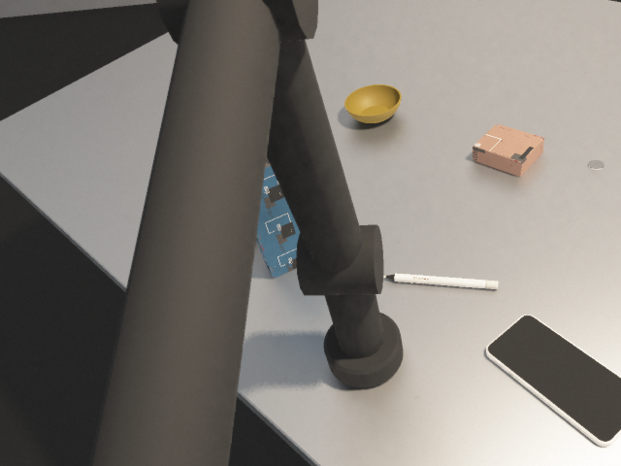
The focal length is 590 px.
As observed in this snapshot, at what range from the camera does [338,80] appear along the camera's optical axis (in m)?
1.177

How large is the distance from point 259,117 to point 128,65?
49.32 inches

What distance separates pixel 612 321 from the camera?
65.7 cm

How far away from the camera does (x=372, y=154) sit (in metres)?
0.977

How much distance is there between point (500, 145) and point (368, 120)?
0.239 meters

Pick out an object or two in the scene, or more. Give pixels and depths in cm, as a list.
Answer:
- bowl (373, 103): 107.7 cm
- box (507, 149): 86.9 cm
- pen (443, 281): 74.1 cm
- phone (568, 380): 61.1 cm

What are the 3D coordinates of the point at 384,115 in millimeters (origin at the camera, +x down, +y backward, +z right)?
(-203, -1004, 128)

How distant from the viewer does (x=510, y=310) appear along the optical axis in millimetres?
699

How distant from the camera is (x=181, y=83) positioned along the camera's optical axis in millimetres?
285

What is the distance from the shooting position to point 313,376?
2.272 ft

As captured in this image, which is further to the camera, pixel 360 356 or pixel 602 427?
pixel 360 356

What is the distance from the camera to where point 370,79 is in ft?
3.790

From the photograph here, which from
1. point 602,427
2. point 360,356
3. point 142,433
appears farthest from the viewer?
point 360,356

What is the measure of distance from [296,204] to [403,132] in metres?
0.580

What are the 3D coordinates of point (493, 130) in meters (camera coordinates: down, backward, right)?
(-0.161, -0.910, 0.288)

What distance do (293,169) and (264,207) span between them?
1.020 ft

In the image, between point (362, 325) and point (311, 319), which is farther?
point (311, 319)

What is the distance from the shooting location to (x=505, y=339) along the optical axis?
2.174 ft
